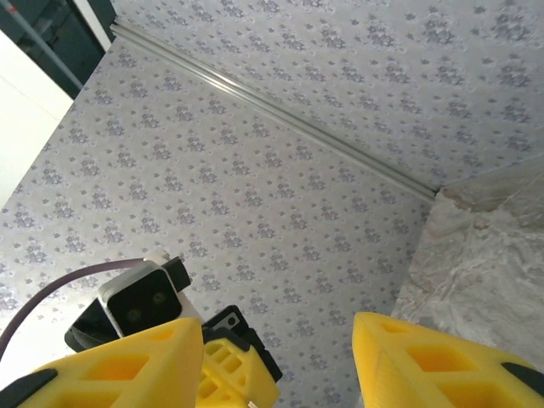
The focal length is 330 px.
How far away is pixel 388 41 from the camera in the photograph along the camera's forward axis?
0.529m

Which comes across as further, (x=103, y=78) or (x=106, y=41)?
(x=106, y=41)

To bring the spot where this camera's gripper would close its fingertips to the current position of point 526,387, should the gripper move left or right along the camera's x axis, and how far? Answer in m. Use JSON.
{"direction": "right", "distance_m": 0.042}

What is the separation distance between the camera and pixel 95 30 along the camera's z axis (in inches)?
101.60

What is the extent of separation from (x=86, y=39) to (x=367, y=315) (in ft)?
11.081

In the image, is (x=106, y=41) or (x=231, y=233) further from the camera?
(x=106, y=41)

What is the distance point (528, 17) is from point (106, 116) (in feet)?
2.775

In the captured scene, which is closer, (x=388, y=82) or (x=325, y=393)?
(x=388, y=82)

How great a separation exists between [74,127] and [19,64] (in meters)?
1.782

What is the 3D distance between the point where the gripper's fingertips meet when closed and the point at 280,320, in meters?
0.766

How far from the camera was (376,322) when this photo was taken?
0.082 m

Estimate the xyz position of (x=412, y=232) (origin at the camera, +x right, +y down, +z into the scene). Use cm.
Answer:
(38.2, 7.7, 90.5)

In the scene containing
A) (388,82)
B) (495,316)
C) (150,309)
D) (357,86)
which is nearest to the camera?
(150,309)

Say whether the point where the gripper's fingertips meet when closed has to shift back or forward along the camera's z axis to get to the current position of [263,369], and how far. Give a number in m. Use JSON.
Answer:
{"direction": "forward", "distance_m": 0.103}

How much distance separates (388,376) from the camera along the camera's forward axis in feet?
0.223

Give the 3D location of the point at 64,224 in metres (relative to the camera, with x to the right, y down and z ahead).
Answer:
(-0.493, 0.048, 0.777)

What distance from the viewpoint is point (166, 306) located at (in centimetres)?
22.9

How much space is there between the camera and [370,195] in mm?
902

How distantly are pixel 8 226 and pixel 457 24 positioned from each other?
0.963 meters

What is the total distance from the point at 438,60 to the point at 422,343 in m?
0.564

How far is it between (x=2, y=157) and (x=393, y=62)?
244.3 centimetres

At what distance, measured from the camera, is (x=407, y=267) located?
88.9 centimetres

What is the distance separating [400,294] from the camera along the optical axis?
0.796 metres

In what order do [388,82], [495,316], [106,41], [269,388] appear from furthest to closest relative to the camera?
1. [106,41]
2. [388,82]
3. [495,316]
4. [269,388]

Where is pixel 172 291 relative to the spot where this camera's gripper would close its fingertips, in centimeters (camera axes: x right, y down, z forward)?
(-7.1, 2.5, 13.7)

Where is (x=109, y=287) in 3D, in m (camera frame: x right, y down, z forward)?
(-0.105, 0.053, 0.211)

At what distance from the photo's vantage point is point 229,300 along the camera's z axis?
80.7 centimetres
